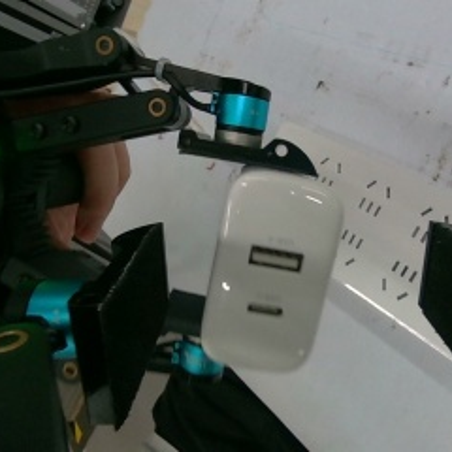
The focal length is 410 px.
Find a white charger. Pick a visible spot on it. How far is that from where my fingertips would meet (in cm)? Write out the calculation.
Where the fingertips would meet: at (284, 249), depth ~ 11.2 cm
White charger: at (283, 211), depth ~ 7.5 cm
Ahead = object depth - fingertip depth = 7.5 - 11.2 = -3.7 cm
Right of the fingertips ~ -0.3 cm
Down from the fingertips ~ -0.9 cm
Total distance = sqrt(ahead**2 + right**2 + down**2) = sqrt((-3.7)**2 + (-0.3)**2 + (-0.9)**2) = 3.8 cm
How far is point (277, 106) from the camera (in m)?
0.37
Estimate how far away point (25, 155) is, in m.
0.10
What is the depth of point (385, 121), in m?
0.31
